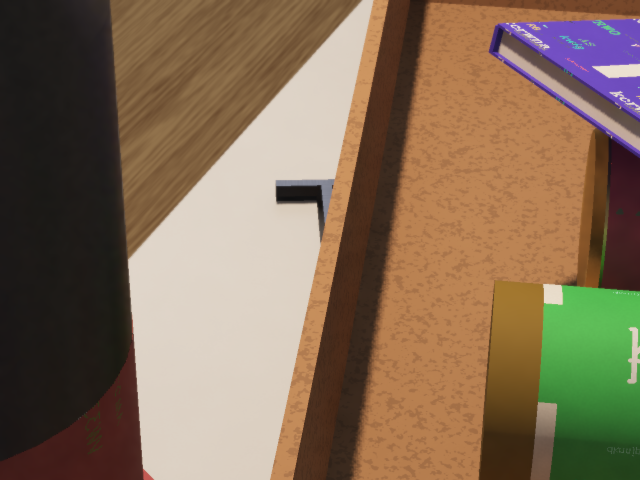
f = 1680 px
Give me the depth of the spot at (482, 389).

57.7 centimeters.

Tell me the distance from the camera to the spot at (6, 433).

32.1 centimeters.

Which is closer to the camera if you compare the spot at (42, 67) and the spot at (559, 122)?

The spot at (42, 67).

